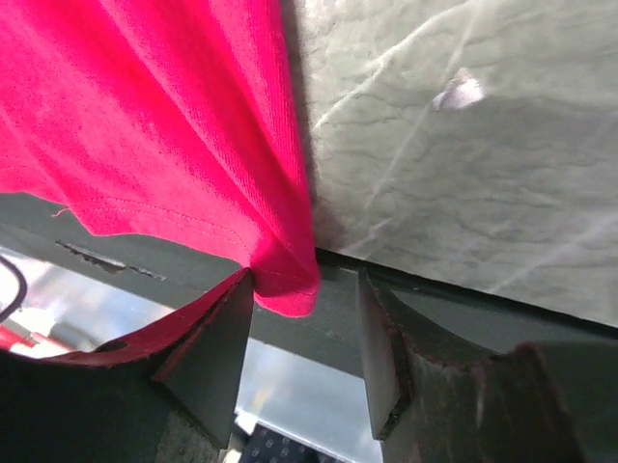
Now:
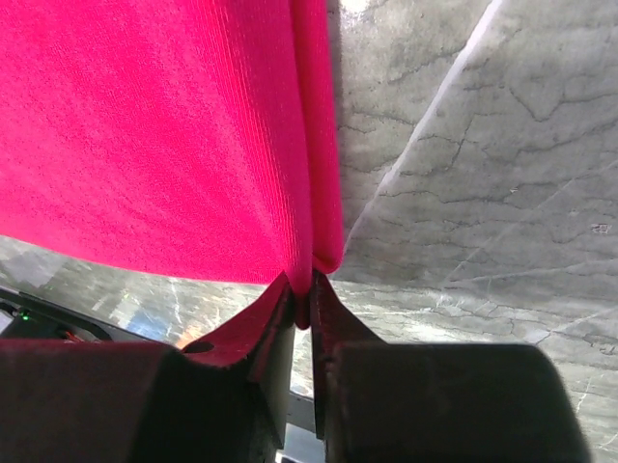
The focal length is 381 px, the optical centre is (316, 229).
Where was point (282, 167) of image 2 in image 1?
moved
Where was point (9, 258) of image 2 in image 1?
out of view
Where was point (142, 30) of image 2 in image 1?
out of view
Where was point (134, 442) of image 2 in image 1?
on the gripper
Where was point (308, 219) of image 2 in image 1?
moved
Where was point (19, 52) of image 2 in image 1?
out of view
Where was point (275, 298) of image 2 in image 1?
on the gripper
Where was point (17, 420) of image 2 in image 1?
on the gripper
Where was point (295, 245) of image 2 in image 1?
moved
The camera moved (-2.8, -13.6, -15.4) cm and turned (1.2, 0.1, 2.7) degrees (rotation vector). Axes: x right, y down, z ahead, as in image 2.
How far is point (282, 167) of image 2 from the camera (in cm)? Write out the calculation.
Match in image 1: it moved, so can't triangulate
Estimated depth ≈ 9.5 cm
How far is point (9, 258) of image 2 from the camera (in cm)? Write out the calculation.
Match in image 1: out of view, so can't triangulate
Estimated depth ≈ 33.2 cm
